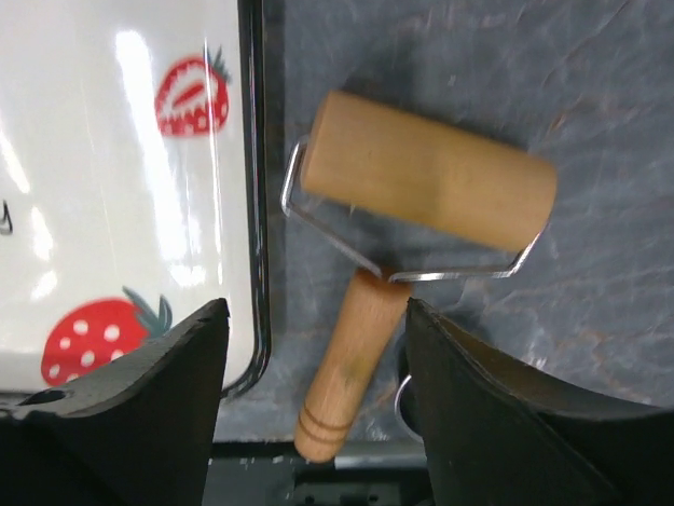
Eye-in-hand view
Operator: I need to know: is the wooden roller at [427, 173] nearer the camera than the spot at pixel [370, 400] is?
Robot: Yes
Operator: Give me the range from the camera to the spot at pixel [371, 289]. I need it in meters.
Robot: Approx. 0.212 meters
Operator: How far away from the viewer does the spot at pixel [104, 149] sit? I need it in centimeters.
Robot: Approx. 20.2 centimeters
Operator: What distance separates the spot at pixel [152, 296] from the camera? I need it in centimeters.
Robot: Approx. 23.4 centimeters
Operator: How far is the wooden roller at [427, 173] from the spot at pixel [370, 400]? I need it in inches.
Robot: Approx. 5.9 inches
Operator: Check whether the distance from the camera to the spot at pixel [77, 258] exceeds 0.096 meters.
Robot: Yes
